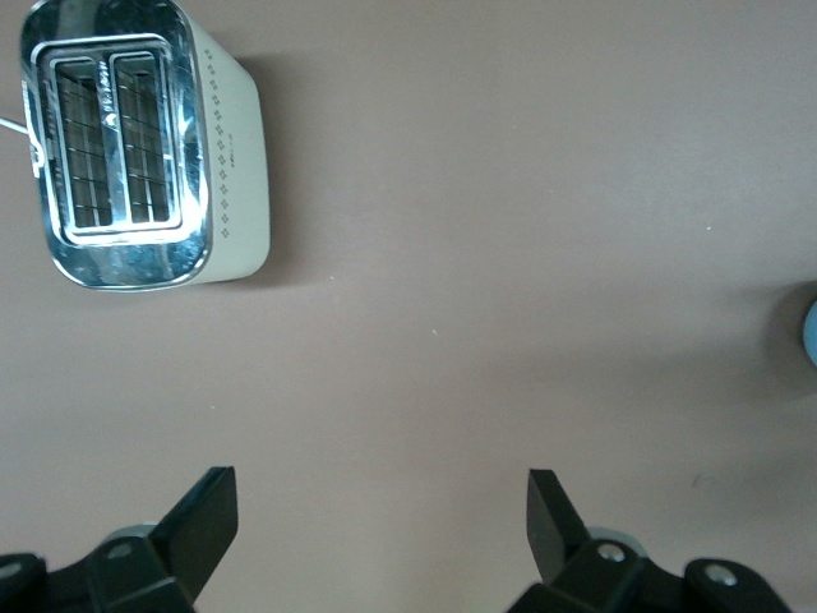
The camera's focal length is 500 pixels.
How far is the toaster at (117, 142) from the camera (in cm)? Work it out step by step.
Real span ≈ 21.3 cm
Edges: (32, 152), (261, 126)
Span in the image = √((261 − 32)² + (152 − 126)²) = 230 px
Depth = focal length × real span / span in the image = 500 × 21.3 / 230 = 46.3 cm
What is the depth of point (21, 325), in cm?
63.0
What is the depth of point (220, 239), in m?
0.45
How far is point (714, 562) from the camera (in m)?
0.10
